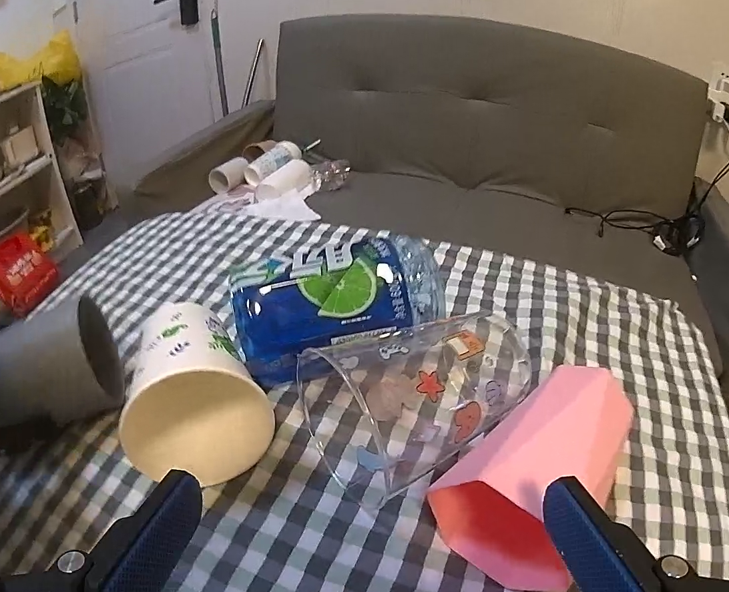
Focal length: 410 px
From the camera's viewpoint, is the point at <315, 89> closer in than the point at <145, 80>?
Yep
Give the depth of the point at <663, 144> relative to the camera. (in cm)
It's roughly 76.8 centimetres from the lens.
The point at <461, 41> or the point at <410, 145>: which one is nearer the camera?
The point at <461, 41> is closer.
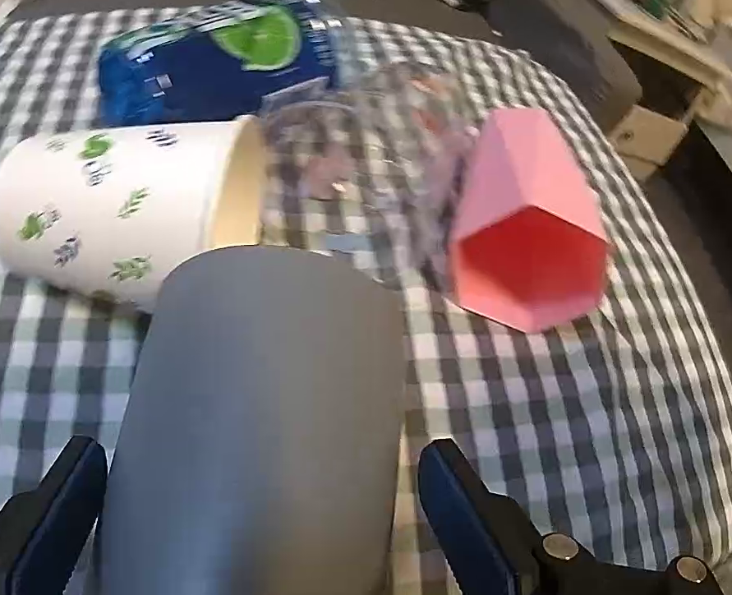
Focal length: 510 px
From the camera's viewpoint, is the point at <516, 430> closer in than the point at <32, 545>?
Nope
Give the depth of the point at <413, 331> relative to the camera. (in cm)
It's roughly 19.9 centimetres from the lens.
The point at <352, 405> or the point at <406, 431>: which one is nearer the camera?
The point at <352, 405> is closer.
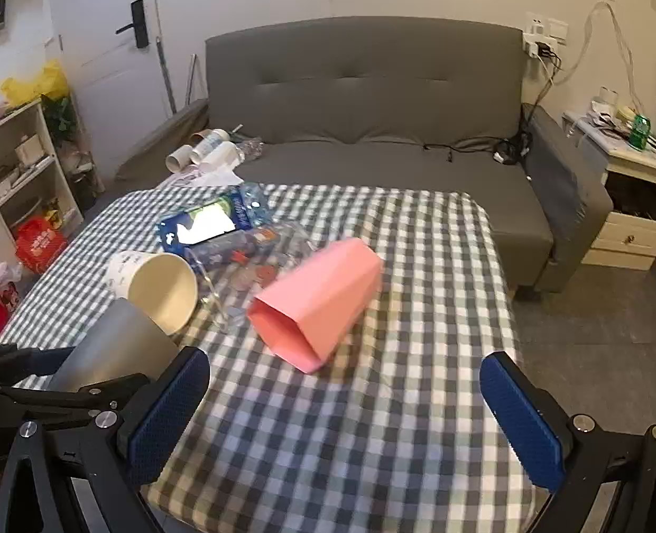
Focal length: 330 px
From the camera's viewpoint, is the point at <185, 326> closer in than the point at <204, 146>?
Yep
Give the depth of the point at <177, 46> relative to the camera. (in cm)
It's roughly 108.9 centimetres from the lens.
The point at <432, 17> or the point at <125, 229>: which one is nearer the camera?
The point at <125, 229> is closer.
